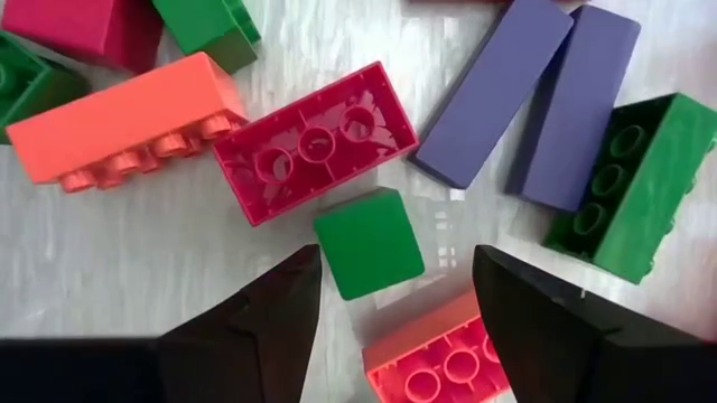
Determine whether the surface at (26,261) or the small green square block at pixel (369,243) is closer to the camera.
the small green square block at pixel (369,243)
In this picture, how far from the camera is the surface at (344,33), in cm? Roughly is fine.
14 centimetres
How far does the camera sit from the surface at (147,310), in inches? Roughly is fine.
6 inches
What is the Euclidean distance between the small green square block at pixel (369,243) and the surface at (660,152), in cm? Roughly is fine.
10 centimetres
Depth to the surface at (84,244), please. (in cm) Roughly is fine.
14 centimetres
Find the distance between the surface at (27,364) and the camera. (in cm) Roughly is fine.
3 centimetres
